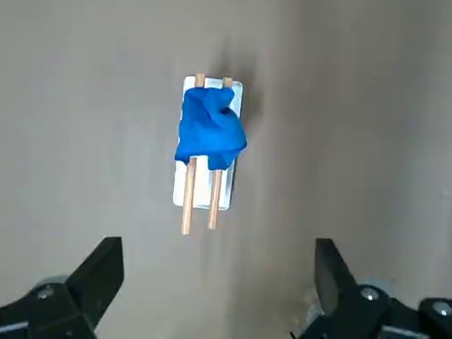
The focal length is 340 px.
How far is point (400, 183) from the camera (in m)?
0.640
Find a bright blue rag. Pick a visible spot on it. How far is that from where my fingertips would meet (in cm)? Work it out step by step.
Where the fingertips would meet: pixel (220, 244), depth ≈ 15.6 cm
Bright blue rag: pixel (211, 129), depth ≈ 43.2 cm
Ahead = object depth − fingertip depth = 43.2 − 15.6 = 27.6 cm
Right of the fingertips ≈ -2.6 cm
Down from the fingertips ≈ -5.7 cm
Total distance = √(ahead² + right² + down²) = √(27.6² + (-2.6)² + (-5.7)²) = 28.3 cm
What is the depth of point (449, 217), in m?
0.651
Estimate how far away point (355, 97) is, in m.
0.621
